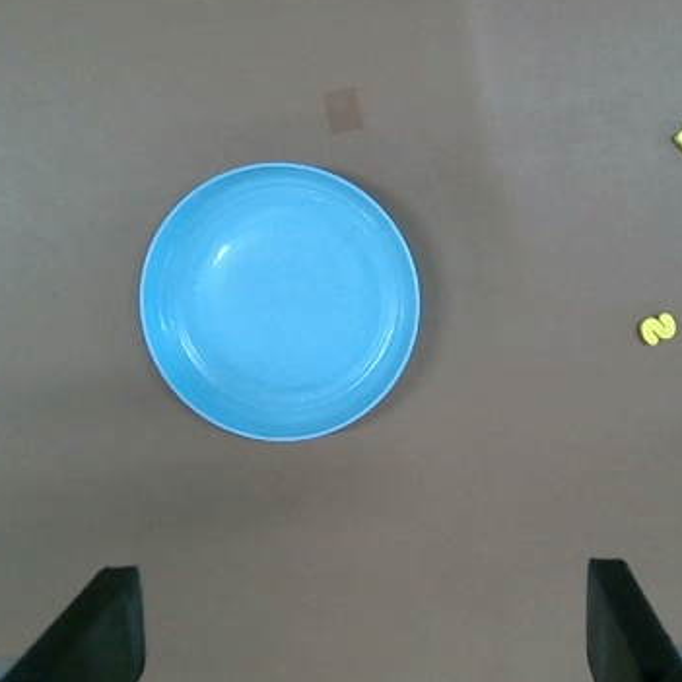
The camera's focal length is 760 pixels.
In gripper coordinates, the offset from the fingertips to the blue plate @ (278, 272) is 9.0 cm left, 4.2 cm up and 39.0 cm forward.
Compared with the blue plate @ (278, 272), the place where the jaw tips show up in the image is lower.
